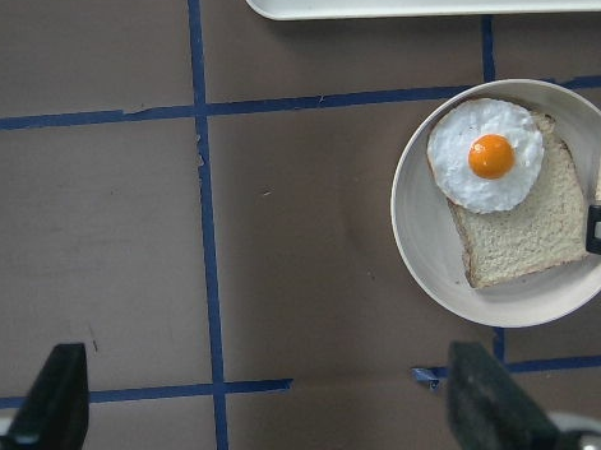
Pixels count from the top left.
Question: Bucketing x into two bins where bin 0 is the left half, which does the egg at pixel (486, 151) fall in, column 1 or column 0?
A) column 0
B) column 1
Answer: B

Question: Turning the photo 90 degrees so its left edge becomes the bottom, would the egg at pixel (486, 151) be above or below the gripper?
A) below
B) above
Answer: B

